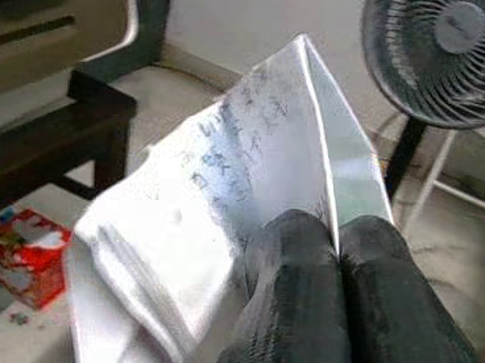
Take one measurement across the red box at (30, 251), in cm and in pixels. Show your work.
True size: about 14.5 cm
Endpoints: (4, 285), (54, 222)
Size in the image = sqrt((54 - 4)^2 + (285 - 222)^2) = 80 px
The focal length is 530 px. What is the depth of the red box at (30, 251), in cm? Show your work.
Distance = focal length * true size / size in the image = 530 * 14.5 / 80 = 96.1 cm
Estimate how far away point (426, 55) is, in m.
0.71
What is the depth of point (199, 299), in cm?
11.4
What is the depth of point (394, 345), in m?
0.06
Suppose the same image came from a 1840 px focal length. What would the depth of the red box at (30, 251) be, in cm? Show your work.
Distance = focal length * true size / size in the image = 1840 * 14.5 / 80 = 333.5 cm
